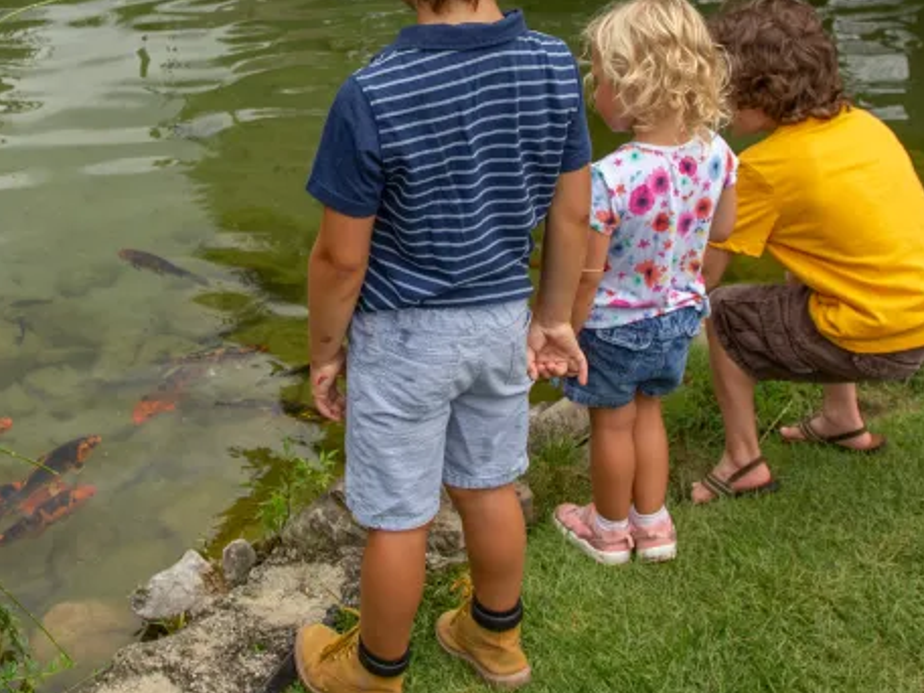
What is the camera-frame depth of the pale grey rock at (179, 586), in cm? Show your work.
Opposite edges: (138, 618), (213, 565)
Real span across the view ≈ 23.4 cm
Span in the image = √((213 − 138)² + (618 − 565)²) = 92 px
Focal length ≈ 1410 px
Distance = focal length × real span ÷ span in the image = 1410 × 23.4 ÷ 92 = 358.6 cm
